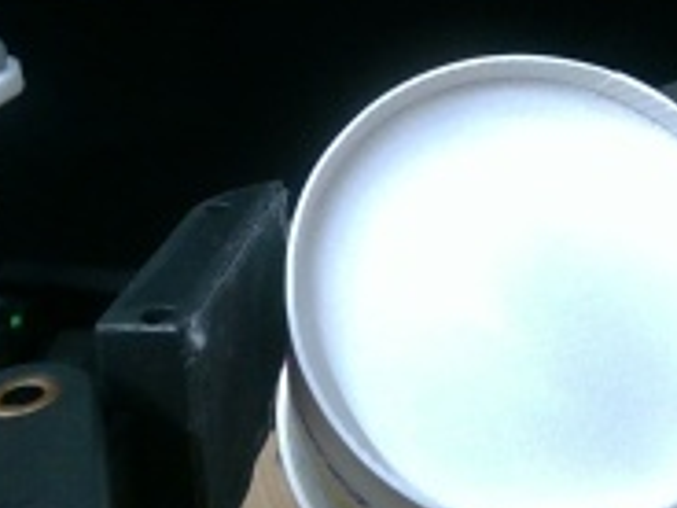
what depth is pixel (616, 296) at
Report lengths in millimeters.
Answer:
~85 mm
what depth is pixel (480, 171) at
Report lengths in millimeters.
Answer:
~91 mm
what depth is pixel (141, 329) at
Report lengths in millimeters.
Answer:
~70 mm
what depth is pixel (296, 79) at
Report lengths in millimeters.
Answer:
~1120 mm
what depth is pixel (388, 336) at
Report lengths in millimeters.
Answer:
~85 mm
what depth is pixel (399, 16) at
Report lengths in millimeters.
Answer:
~1114 mm
